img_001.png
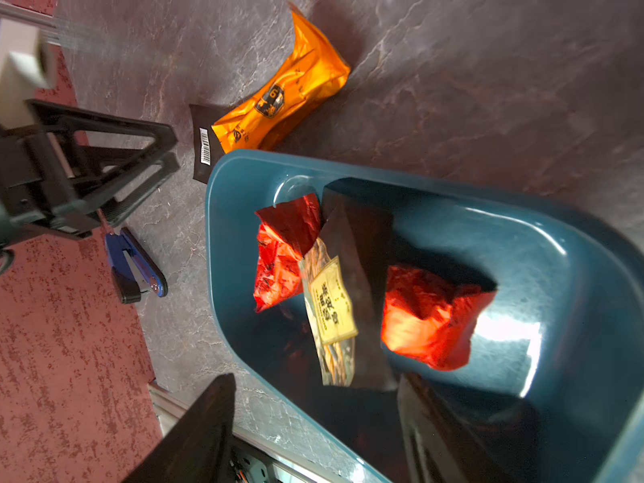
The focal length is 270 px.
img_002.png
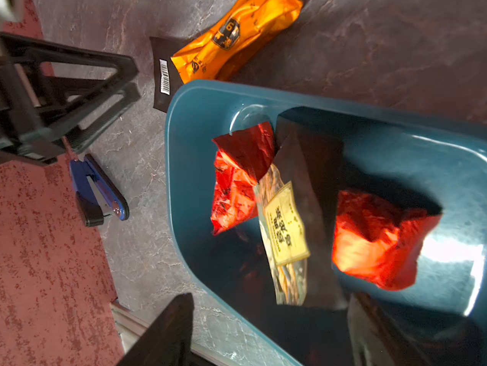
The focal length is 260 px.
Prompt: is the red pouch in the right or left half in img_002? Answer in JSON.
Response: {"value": "right"}

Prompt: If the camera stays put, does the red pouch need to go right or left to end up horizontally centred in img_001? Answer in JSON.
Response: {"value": "left"}

